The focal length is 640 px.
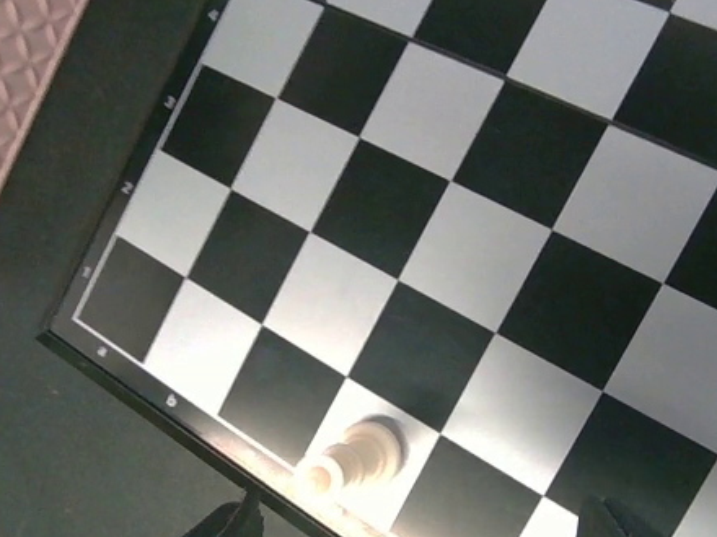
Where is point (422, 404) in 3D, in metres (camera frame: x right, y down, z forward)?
(0.018, 0.038, 0.174)

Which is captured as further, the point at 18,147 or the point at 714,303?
the point at 18,147

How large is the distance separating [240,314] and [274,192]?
3.9 centimetres

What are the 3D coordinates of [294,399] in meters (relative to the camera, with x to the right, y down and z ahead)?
(-0.019, 0.039, 0.188)

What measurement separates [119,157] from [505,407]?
16.7cm

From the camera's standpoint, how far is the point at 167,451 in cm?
22.0

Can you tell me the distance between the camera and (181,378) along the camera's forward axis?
0.664ft

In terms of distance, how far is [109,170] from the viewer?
24.3 cm

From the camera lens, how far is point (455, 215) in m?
0.179

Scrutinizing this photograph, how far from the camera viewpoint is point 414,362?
177 millimetres

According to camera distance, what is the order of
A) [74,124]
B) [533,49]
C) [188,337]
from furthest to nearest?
[74,124] → [188,337] → [533,49]

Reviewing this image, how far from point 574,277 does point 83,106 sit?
0.193 m

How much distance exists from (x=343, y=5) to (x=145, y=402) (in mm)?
138

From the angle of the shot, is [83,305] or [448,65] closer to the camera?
[448,65]

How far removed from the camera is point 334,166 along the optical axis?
0.636ft

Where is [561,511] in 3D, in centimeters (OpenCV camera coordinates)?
(5.3, 6.3, 15.8)

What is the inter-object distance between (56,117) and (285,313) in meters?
0.133

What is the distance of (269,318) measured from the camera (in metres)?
0.194

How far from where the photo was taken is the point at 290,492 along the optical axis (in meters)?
0.184

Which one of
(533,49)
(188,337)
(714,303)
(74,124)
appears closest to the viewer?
(714,303)

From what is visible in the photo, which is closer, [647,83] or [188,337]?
[647,83]

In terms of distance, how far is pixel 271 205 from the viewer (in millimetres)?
199

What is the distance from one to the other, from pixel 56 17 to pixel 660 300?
233 mm
